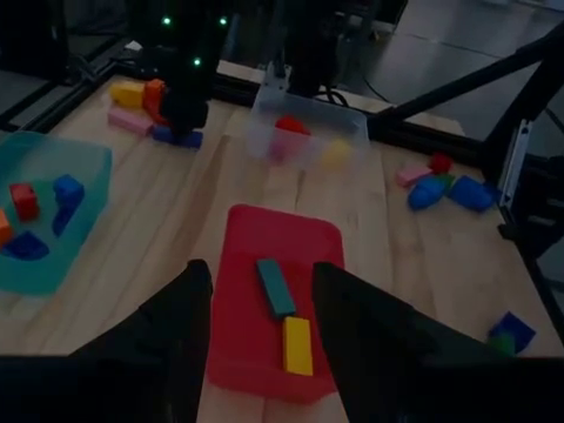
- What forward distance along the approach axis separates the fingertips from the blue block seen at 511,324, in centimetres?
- Ignoring sideways offset, the blue block seen at 511,324 is ahead of the fingertips along the approach axis by 25.7cm.
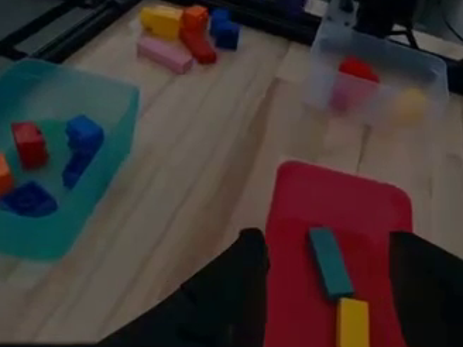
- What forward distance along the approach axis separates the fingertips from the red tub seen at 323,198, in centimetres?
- Ignoring sideways offset, the red tub seen at 323,198 is ahead of the fingertips along the approach axis by 31.4cm.
